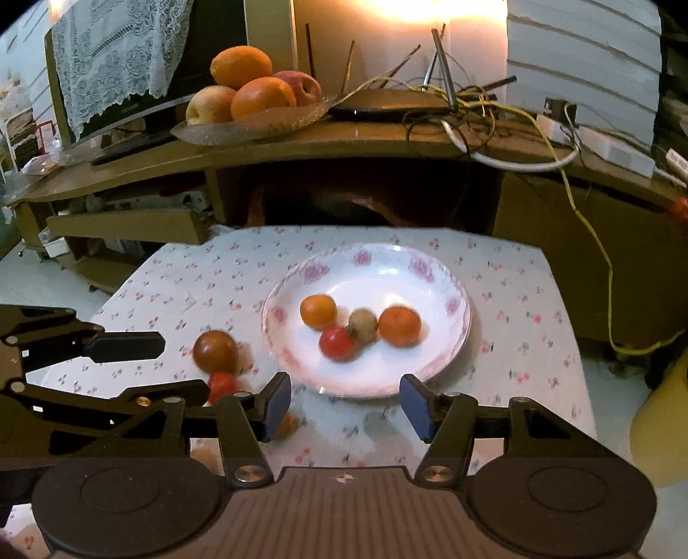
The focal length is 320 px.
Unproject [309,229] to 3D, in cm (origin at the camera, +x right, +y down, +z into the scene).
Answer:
(-4.9, -10.0, 42.5)

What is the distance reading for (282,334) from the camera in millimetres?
270

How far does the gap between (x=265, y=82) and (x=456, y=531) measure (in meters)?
0.415

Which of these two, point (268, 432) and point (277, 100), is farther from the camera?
point (277, 100)

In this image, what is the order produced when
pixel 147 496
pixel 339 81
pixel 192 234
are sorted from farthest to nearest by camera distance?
1. pixel 339 81
2. pixel 192 234
3. pixel 147 496

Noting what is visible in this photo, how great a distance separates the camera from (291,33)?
0.398 metres

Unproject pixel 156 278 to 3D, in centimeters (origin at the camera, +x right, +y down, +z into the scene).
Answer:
(-25.8, -3.4, 38.0)

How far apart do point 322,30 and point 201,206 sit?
0.472 metres

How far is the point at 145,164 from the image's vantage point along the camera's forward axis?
39.8 centimetres

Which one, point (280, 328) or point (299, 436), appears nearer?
point (299, 436)

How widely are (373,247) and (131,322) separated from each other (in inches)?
11.72

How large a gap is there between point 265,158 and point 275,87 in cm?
9.0

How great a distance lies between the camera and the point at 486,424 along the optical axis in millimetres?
78

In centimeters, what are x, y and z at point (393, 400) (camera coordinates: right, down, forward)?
(3.6, 7.3, 23.1)

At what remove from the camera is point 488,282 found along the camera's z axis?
31.4cm

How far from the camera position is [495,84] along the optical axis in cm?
42.4

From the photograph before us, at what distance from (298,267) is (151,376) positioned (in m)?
0.185

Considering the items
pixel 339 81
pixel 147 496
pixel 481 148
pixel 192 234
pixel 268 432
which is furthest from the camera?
pixel 339 81

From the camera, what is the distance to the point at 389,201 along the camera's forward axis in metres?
0.423

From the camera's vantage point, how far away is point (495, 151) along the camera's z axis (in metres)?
0.300

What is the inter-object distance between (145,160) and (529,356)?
1.980 feet

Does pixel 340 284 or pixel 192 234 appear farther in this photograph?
pixel 192 234

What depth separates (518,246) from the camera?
0.353m
